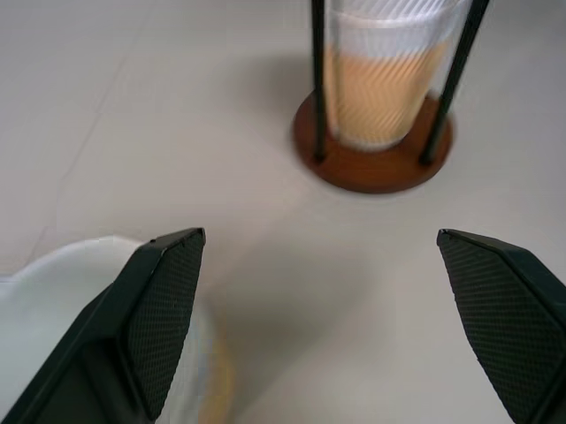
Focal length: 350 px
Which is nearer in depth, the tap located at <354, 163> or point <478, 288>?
No tap in view, so I can't say.
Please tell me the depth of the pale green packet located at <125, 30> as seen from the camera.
I can't tell, because I don't see any pale green packet.
